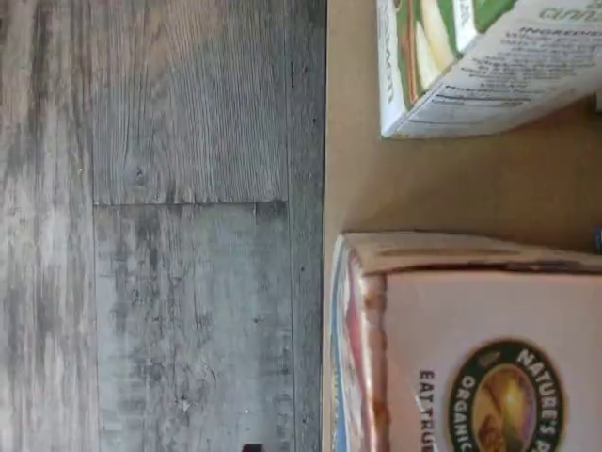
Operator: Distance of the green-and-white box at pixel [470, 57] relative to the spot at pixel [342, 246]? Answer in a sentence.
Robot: A string stretched from the spot at pixel [342, 246] to the green-and-white box at pixel [470, 57] would measure 11.2 cm.
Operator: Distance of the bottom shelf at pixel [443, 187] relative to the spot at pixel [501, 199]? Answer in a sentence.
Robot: A string stretched from the spot at pixel [501, 199] to the bottom shelf at pixel [443, 187] would measure 3.1 cm.
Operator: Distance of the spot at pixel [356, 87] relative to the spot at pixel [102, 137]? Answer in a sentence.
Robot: A string stretched from the spot at pixel [102, 137] to the spot at pixel [356, 87] would measure 18.6 cm.
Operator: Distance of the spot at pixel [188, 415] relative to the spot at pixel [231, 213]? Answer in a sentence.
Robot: A string stretched from the spot at pixel [231, 213] to the spot at pixel [188, 415] would measure 14.0 cm.
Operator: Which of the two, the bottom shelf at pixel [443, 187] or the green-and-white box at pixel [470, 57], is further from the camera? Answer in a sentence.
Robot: Between the bottom shelf at pixel [443, 187] and the green-and-white box at pixel [470, 57], the object deeper in the scene is the bottom shelf.
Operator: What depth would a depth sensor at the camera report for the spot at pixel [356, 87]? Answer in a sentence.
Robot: The distance from the camera to the spot at pixel [356, 87] is 30.0 cm.
